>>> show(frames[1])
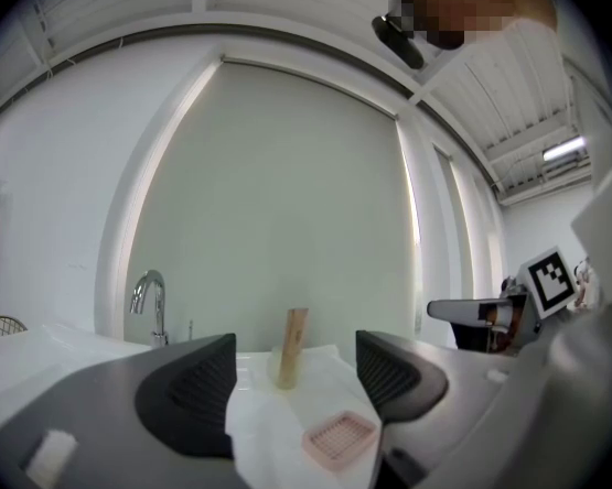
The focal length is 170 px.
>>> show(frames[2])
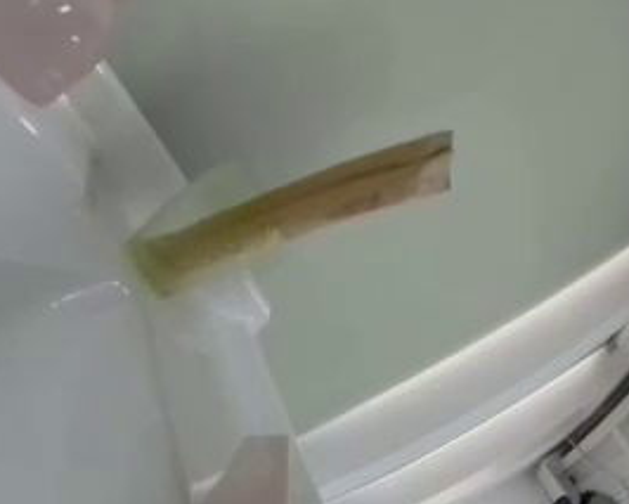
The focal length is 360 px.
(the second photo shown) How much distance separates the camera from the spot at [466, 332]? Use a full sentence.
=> The range from the camera to the spot at [466, 332] is 109.2 cm.
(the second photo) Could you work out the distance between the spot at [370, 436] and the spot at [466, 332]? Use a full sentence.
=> Measured point to point, the spot at [370, 436] and the spot at [466, 332] are 43.5 cm apart.
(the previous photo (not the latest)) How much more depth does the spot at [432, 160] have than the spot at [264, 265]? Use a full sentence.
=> Depth-wise, the spot at [432, 160] exceeds the spot at [264, 265] by 47.7 cm.
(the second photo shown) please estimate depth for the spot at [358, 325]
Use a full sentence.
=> Along the camera's viewing axis, the spot at [358, 325] is 80.8 cm out.
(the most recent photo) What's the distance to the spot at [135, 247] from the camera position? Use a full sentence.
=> Measured from the camera, the spot at [135, 247] is 22.6 cm away.
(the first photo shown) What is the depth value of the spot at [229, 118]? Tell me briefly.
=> The scene depth at the spot at [229, 118] is 70.1 cm.
